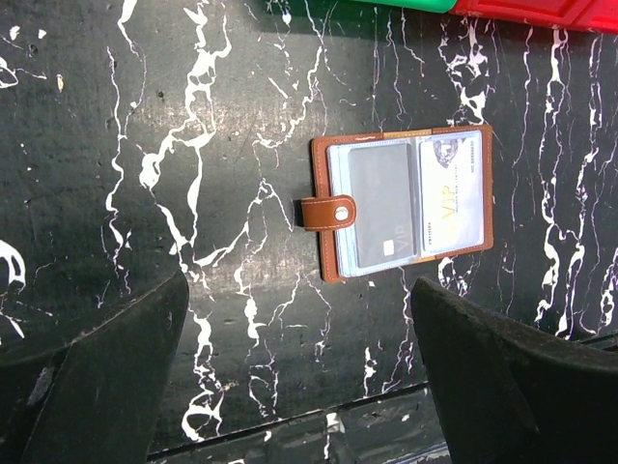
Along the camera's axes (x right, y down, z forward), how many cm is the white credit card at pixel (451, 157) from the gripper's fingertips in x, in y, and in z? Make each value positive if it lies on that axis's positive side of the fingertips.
(11.8, -7.9, 14.4)

